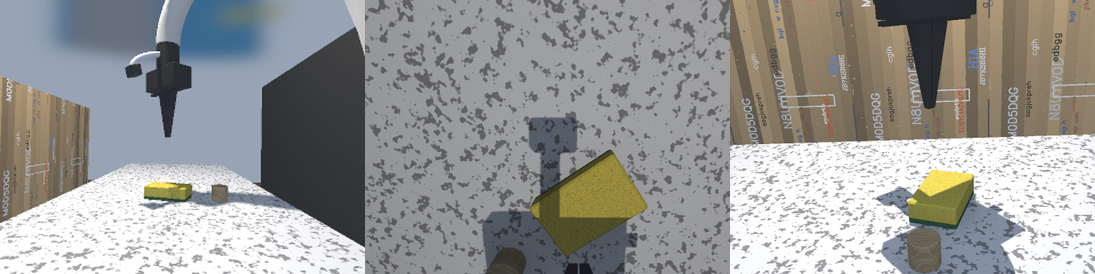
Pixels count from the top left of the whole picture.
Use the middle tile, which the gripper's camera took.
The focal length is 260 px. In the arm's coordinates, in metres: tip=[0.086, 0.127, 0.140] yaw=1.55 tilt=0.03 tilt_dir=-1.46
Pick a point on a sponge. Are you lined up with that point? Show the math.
Sponge: pixel (588, 203)
Where the gripper would land: (581, 198)
Offset right in the image ≈ 0.006 m
Offset up in the image ≈ -0.006 m
Image right, in the arm's axes = (cos(yaw), sin(yaw)) = (cos(1.55), sin(1.55)) = (0.021, 1.000)
Image up, in the arm's axes = (-sin(yaw), cos(yaw)) = (-1.000, 0.021)
Move = offset right × image right + offset up × image up = 0.006 × (0.021, 1.000) + (-0.006) × (-1.000, 0.021) = (0.006, 0.006) m
New position = tip + move = (0.086, 0.127) + (0.006, 0.006) = (0.092, 0.133) m
Length of the move = √(0.006² + 0.006²) = 0.008 m
Lined up (within 0.02 m)? 0.008 < 0.02, so yes
